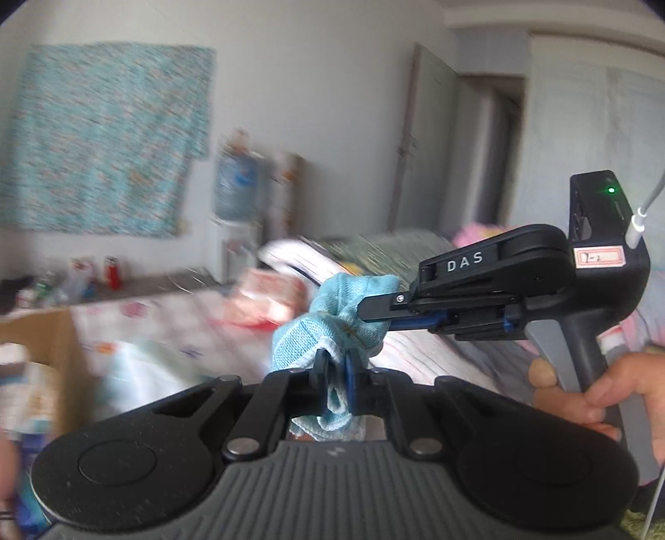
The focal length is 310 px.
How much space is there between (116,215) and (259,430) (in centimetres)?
190.3

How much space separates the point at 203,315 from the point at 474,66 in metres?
3.222

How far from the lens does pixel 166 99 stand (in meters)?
1.355

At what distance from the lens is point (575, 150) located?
1665 mm

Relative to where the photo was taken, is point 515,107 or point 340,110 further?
point 515,107

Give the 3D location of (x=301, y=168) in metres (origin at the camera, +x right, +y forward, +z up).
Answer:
(-0.238, 1.990, 0.785)

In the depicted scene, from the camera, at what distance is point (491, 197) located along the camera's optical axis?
3.150 metres

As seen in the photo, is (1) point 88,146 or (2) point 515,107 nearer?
(1) point 88,146

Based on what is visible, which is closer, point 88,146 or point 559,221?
point 88,146

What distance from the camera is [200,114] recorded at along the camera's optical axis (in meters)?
1.511

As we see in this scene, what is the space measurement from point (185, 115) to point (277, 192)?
766 millimetres

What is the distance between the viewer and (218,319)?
0.552m

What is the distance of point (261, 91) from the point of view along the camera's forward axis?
1.657 metres

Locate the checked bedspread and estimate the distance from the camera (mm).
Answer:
(175, 328), 502 mm

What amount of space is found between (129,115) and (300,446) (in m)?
1.923

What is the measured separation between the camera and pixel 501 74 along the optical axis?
209.7cm

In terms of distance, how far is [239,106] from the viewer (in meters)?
1.625

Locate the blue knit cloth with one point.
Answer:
[333, 316]

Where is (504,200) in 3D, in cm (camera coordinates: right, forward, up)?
(197.5, 319.5, 99.8)
